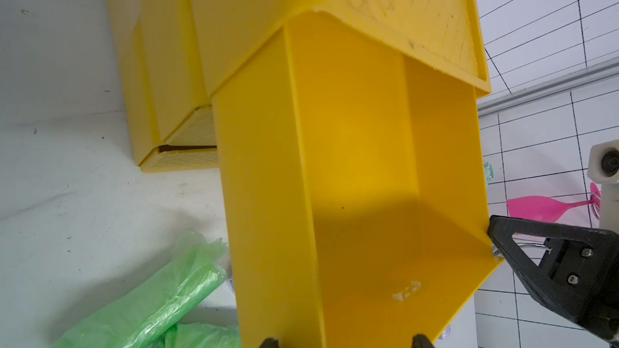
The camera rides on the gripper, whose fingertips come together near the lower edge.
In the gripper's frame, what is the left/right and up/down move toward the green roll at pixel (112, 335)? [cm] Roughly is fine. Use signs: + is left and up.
+15, -7
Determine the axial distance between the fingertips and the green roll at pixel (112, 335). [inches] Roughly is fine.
2
